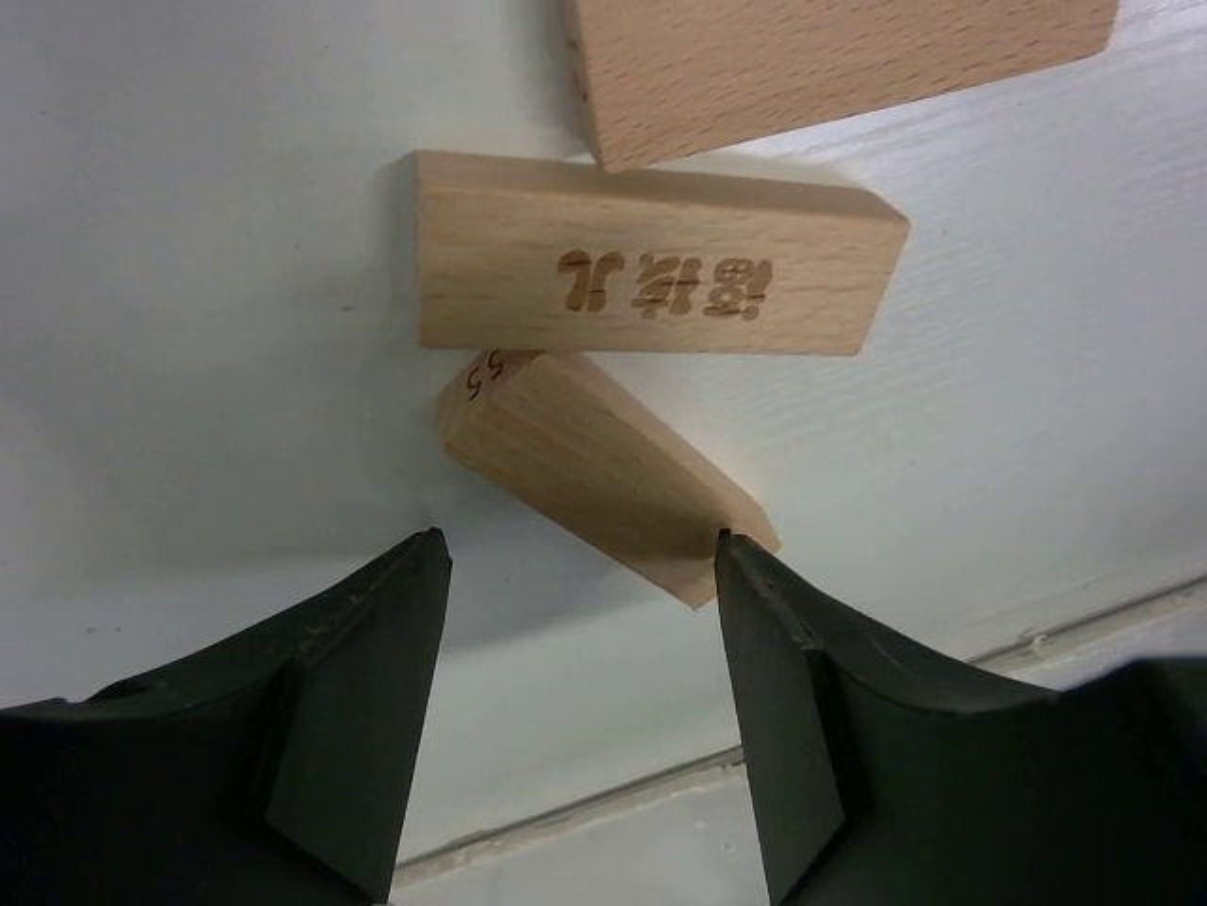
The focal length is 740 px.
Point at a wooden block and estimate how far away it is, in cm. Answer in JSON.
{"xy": [542, 255], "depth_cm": 10.4}
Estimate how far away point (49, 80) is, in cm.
8.9
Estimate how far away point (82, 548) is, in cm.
13.3
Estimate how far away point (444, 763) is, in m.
0.20
